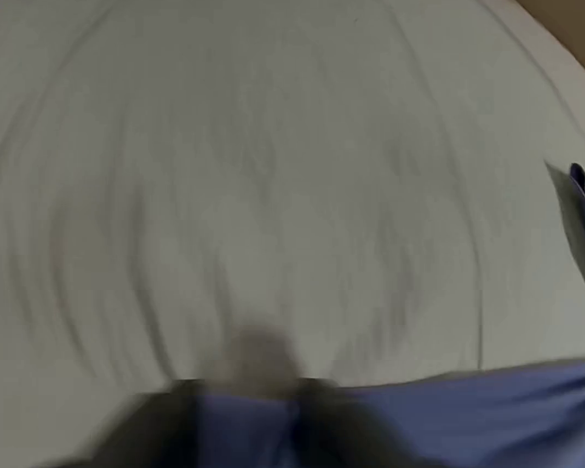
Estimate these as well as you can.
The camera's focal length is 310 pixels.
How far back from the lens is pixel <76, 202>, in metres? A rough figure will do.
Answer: 0.12 metres
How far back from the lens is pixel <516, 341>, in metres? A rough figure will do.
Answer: 0.12 metres
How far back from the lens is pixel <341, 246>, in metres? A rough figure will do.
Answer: 0.13 metres
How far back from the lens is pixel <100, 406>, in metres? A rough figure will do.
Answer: 0.09 metres
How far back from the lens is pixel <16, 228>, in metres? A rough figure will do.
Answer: 0.11 metres
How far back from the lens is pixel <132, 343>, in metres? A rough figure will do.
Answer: 0.10 metres
